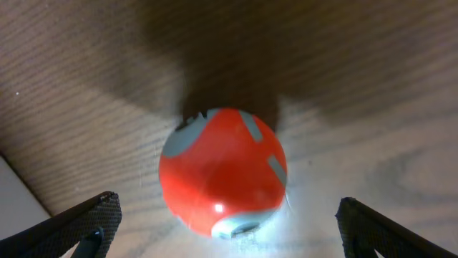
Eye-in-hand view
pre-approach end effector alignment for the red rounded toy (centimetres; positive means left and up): (0.1, 2.3)
